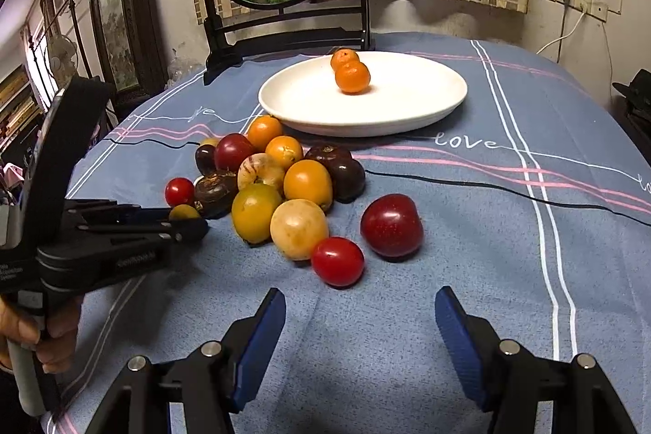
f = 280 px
Q1. Considering only width, is the red fruit near (336,259) too wide to pass between fingers opened to 1 cm? Format: JSON
A1. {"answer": true}

Q2. To reach where the red fruit near (336,259) sits, must the white plate near (412,91) move closer to the camera or farther from the camera? Format: JSON
A2. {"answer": "closer"}

Q3. Does the red fruit near (336,259) need to move down or up in the image so that it reaches the white plate near (412,91)? Format: JSON
A3. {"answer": "up"}

